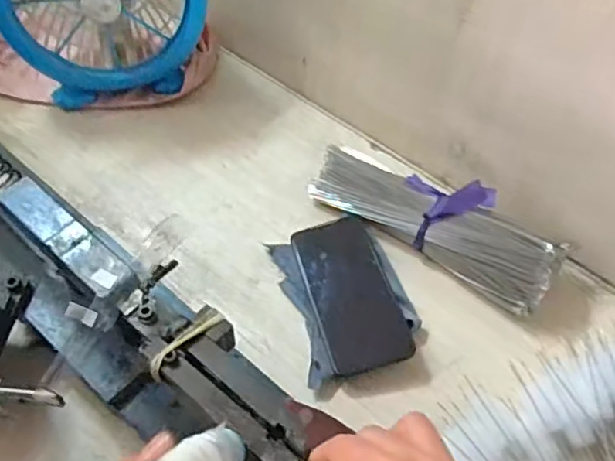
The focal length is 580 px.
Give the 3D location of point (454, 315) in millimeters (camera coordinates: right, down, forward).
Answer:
(143, 82, 562)

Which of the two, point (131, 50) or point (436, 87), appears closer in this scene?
point (436, 87)

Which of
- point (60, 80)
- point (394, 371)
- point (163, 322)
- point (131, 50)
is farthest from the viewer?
point (131, 50)

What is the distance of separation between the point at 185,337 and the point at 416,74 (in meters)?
0.38

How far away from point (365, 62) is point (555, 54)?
20.7cm

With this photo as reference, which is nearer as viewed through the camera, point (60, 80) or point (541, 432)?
point (541, 432)

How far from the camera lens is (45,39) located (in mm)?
716

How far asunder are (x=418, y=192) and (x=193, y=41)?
1.093 ft

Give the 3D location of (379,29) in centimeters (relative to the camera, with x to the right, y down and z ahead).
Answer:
(7.4, -20.6, 59.3)

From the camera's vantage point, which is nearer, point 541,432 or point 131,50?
point 541,432

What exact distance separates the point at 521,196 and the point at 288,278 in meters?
0.26

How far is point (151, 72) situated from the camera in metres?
0.71

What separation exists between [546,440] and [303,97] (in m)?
0.48

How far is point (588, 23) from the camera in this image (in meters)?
0.46

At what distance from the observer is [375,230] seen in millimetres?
606

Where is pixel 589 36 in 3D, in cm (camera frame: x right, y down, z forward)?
(22.9, -15.7, 46.9)

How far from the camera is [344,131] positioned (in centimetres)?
70.7

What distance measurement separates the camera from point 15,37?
2.049 ft

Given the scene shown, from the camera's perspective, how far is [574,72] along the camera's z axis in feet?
1.62

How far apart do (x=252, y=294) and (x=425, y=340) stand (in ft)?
0.57

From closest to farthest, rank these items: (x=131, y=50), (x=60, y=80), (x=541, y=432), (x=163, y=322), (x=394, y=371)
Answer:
(x=163, y=322), (x=541, y=432), (x=394, y=371), (x=60, y=80), (x=131, y=50)

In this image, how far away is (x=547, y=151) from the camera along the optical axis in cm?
55.4

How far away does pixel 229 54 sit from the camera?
0.77 m
